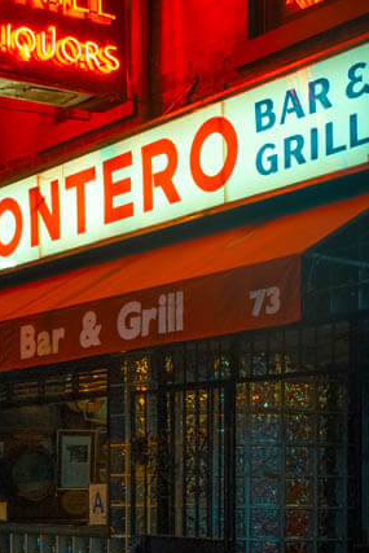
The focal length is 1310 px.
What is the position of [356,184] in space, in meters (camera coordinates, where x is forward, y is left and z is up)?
(7.87, -1.02, 0.55)

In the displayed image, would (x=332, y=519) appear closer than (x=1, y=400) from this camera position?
Yes

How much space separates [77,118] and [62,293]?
169 cm

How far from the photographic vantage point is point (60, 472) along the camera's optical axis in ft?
35.1

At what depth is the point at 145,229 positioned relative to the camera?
9354mm

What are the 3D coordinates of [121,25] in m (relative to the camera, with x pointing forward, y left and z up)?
(9.86, 0.48, 1.90)

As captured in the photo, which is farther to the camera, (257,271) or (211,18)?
(211,18)

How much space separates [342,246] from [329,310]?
1.54 ft

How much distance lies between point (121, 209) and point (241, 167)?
4.59 ft

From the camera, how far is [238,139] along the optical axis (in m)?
8.55

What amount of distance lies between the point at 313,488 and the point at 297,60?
3.08 metres

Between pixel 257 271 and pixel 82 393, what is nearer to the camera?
pixel 257 271

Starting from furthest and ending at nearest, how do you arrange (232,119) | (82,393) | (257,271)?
(82,393), (232,119), (257,271)

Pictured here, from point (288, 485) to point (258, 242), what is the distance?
228cm

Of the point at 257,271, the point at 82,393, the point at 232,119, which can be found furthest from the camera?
the point at 82,393

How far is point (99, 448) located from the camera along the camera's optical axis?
10454mm

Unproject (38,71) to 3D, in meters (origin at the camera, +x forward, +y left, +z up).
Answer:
(9.33, 1.05, 1.47)

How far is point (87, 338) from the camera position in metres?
8.40

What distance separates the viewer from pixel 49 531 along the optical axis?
1052cm

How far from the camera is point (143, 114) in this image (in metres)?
10.1

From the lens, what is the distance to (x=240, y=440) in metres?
9.49

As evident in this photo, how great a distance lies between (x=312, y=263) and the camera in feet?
23.5

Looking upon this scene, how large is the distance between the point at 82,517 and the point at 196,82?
3555 mm
